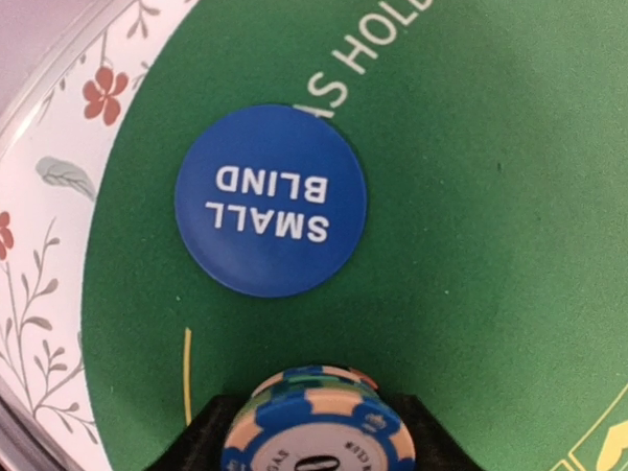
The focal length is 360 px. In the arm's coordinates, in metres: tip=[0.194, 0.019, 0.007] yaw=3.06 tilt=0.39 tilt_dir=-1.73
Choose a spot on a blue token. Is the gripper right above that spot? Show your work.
Blue token: at (271, 197)
Spot straight below the gripper: (314, 412)
Offset right in the image ≈ -0.011 m
Offset up in the image ≈ 0.060 m
Image right, in the arm's axes = (cos(yaw), sin(yaw)) = (cos(3.06), sin(3.06)) = (-0.997, 0.082)
Image up, in the arm's axes = (-sin(yaw), cos(yaw)) = (-0.082, -0.997)
Move = offset right * image right + offset up * image up = -0.011 * (-0.997, 0.082) + 0.060 * (-0.082, -0.997) = (0.006, -0.061) m
New position = tip + move = (0.194, 0.019) + (0.006, -0.061) = (0.200, -0.042) m
Distance to move = sqrt(0.006^2 + (-0.061)^2) = 0.061 m
Lined up (within 0.02 m)? 0.061 >= 0.02, so no
